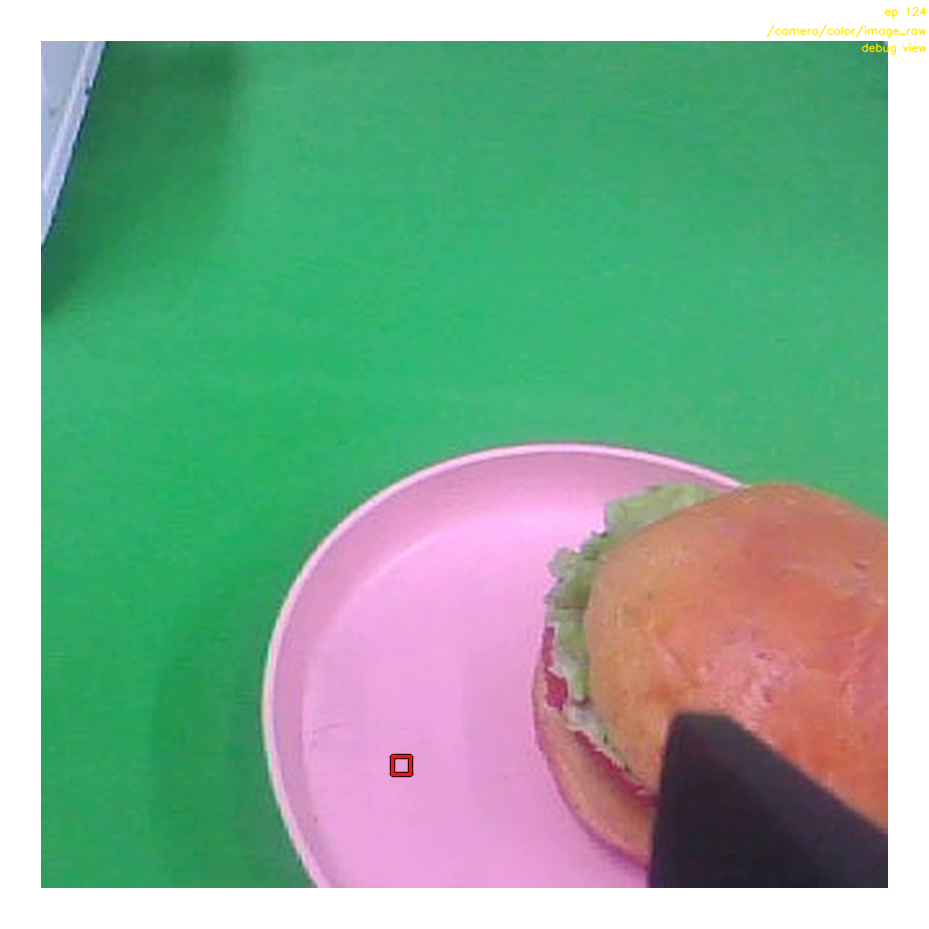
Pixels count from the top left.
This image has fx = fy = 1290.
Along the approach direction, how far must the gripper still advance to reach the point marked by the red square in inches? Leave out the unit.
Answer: 8.9
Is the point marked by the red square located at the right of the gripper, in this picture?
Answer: yes
